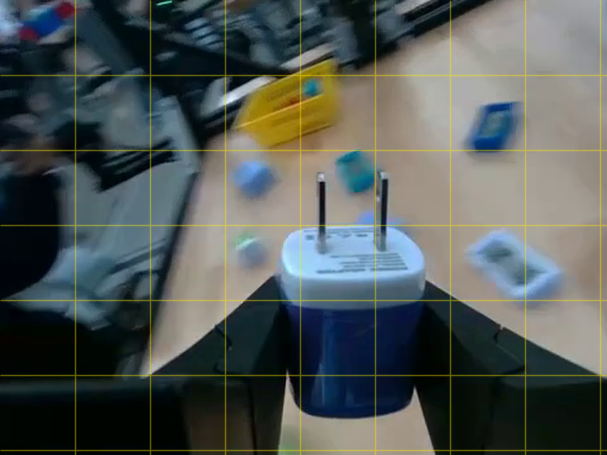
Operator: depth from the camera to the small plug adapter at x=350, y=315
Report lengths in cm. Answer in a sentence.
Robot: The small plug adapter at x=350, y=315 sits about 8 centimeters away.
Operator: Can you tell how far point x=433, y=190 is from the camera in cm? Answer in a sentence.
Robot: I'd estimate 42 centimeters.
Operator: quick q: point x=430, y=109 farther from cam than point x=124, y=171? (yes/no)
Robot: No.
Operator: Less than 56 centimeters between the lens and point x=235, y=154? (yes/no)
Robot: No.
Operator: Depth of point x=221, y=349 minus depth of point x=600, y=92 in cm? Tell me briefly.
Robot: Approximately -33 centimeters.
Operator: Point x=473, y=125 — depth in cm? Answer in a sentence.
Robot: Its depth is about 46 centimeters.
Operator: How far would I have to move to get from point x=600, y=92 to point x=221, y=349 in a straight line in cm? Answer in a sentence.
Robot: The distance is about 48 centimeters.
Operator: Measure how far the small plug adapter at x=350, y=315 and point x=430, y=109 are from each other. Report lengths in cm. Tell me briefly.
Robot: Straight line: 50 centimeters.
